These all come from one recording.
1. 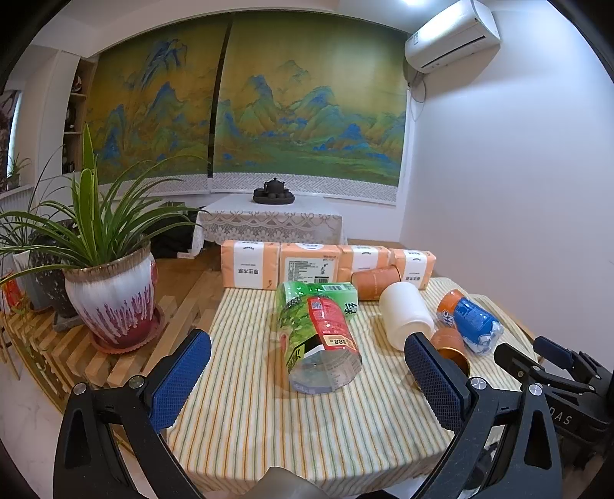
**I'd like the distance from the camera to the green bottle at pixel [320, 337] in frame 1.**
22.9 centimetres

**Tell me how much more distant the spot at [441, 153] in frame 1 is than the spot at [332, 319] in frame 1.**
105.7 centimetres

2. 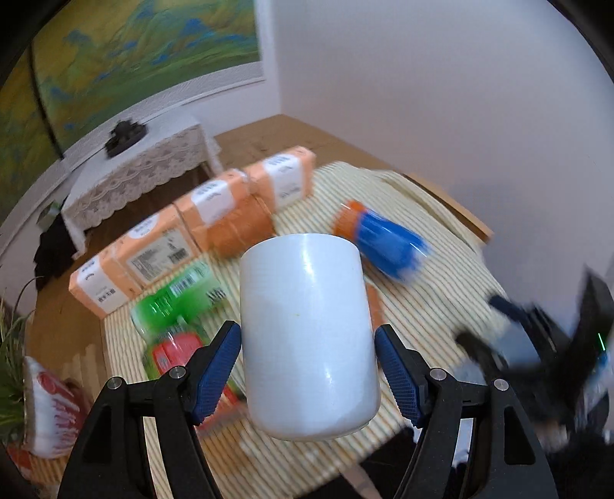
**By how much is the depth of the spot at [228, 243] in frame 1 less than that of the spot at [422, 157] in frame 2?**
44.7 centimetres

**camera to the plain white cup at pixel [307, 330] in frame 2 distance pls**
9.6 centimetres

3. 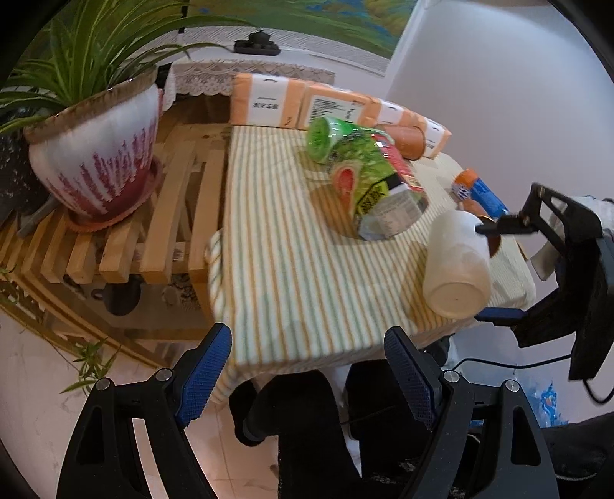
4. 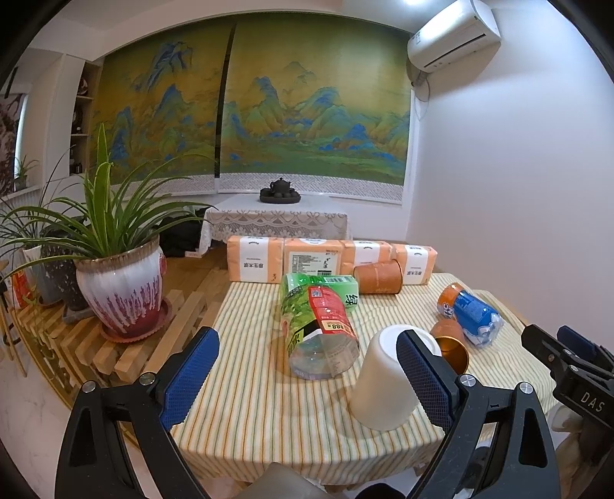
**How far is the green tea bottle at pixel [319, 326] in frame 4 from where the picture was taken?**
23.8 centimetres

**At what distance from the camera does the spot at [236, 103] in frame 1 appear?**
143.5 centimetres

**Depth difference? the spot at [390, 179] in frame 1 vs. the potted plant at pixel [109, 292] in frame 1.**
156.6 centimetres

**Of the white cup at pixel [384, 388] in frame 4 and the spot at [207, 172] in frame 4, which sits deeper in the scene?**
The spot at [207, 172] in frame 4

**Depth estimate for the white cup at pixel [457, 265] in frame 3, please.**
17.5 centimetres

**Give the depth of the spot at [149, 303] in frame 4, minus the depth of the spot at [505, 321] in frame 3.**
12.9 centimetres

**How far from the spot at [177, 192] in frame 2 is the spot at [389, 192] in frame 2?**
103.8 centimetres

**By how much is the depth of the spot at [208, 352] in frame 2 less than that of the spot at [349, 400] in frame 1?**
15.6 centimetres

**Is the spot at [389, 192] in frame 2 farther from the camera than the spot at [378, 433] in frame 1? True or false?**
True

